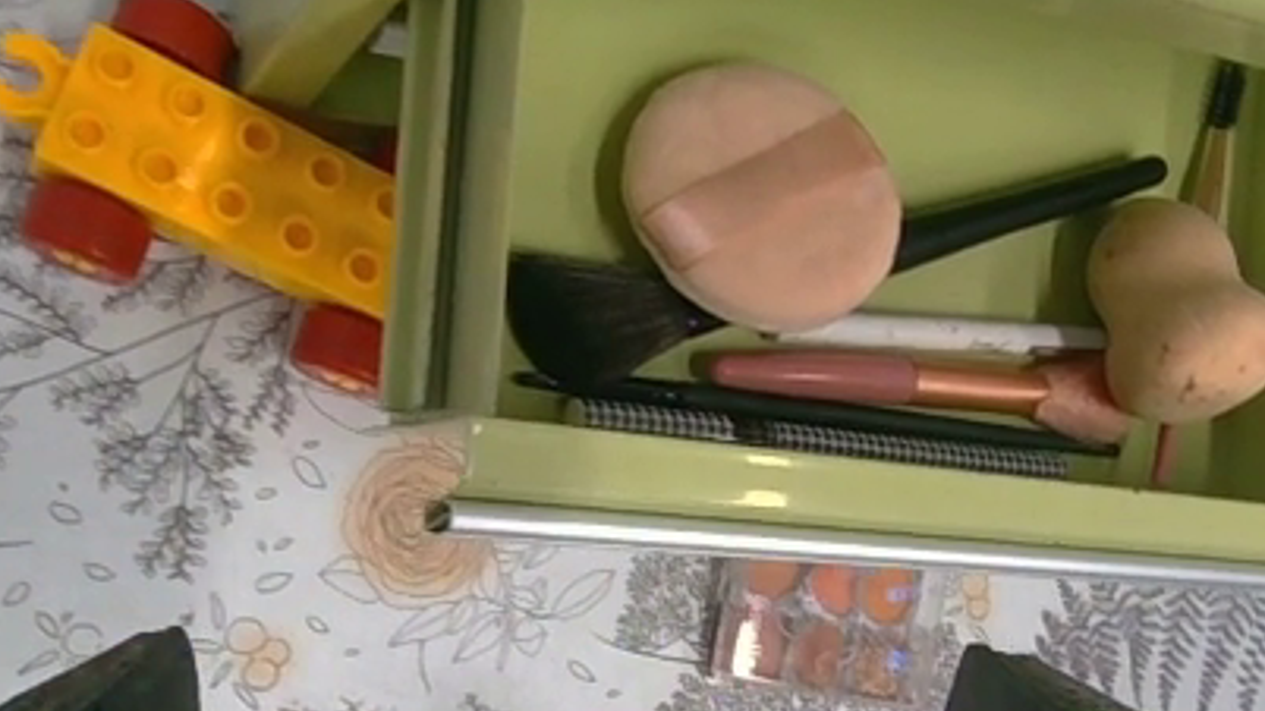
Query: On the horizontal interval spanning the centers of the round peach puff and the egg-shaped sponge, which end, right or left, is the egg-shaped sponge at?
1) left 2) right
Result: 2
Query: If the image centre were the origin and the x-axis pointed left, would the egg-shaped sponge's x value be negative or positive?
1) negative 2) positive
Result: 1
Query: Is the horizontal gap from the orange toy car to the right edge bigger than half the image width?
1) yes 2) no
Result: 1
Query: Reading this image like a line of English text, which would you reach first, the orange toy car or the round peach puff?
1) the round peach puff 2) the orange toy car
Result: 2
